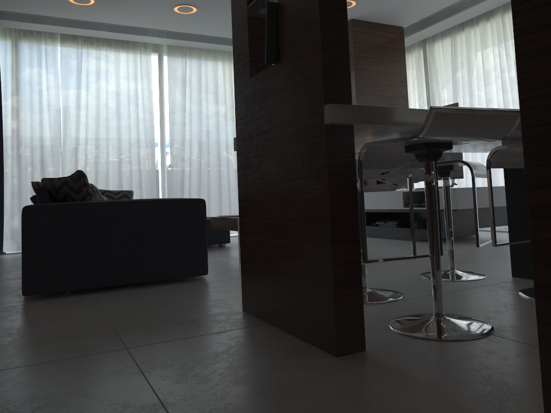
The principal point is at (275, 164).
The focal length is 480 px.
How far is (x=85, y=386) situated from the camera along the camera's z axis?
127 centimetres

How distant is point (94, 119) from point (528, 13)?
5675mm

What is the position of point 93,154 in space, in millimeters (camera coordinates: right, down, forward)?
(-2233, -123, 5828)

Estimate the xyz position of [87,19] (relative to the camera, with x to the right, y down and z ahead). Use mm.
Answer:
(-2080, -1609, 5271)

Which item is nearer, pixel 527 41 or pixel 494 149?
pixel 527 41

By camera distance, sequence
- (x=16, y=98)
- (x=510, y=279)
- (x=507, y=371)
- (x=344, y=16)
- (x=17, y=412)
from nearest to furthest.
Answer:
1. (x=17, y=412)
2. (x=507, y=371)
3. (x=344, y=16)
4. (x=510, y=279)
5. (x=16, y=98)

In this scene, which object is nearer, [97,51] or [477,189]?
[477,189]

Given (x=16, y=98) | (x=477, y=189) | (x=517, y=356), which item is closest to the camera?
(x=517, y=356)

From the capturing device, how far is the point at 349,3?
5.14 m

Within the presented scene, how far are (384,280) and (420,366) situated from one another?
1329 mm

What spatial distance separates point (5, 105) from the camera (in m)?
5.43

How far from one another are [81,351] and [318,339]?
788 millimetres

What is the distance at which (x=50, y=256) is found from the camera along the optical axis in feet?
8.27

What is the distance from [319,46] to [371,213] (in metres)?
4.20

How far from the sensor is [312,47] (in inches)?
59.9

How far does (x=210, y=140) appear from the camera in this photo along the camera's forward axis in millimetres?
6474

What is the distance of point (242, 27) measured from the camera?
2.04 meters

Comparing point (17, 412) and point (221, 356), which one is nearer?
point (17, 412)

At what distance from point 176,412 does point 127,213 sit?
1766 mm

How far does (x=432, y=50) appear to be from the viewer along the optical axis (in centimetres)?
645

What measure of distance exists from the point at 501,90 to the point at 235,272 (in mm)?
4078

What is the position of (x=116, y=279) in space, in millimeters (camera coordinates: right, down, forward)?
(-890, 648, 2660)

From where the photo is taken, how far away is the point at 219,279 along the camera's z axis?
289 cm
